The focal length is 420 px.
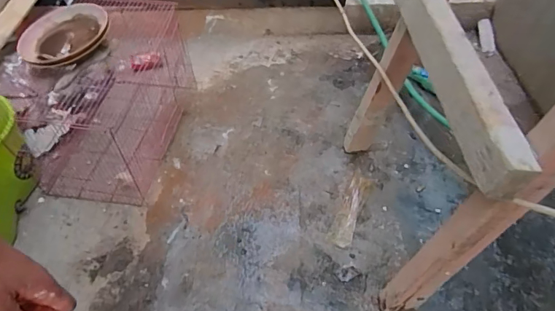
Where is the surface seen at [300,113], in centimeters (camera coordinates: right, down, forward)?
(6.9, -12.8, 129.1)

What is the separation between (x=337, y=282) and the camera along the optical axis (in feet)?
3.21

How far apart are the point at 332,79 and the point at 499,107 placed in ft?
2.66

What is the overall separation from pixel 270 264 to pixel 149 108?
630 millimetres

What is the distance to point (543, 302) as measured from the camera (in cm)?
93.0

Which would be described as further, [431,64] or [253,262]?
[253,262]

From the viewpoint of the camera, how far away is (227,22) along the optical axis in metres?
1.47

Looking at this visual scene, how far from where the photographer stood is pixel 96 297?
37.87 inches

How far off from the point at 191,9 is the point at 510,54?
1056mm

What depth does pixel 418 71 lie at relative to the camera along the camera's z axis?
4.399ft

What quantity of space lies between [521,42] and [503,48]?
5.3 centimetres

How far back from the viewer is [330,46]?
57.82 inches

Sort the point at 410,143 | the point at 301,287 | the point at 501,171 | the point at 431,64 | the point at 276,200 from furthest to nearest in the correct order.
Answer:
1. the point at 410,143
2. the point at 276,200
3. the point at 301,287
4. the point at 431,64
5. the point at 501,171

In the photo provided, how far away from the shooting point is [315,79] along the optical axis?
1.37 m

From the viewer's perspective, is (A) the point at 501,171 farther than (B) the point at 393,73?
No

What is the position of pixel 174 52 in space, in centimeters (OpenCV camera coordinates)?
(-33.6, -33.8, 136.6)

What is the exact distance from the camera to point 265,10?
143.5 cm

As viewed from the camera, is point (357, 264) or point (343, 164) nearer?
point (357, 264)

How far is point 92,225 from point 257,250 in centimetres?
43.4

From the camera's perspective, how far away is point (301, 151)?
47.78 inches

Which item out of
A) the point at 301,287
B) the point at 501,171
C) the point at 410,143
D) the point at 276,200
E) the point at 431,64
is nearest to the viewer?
the point at 501,171

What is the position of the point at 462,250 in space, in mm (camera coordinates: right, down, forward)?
(306, 158, 700)

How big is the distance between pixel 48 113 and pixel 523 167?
1.24 m
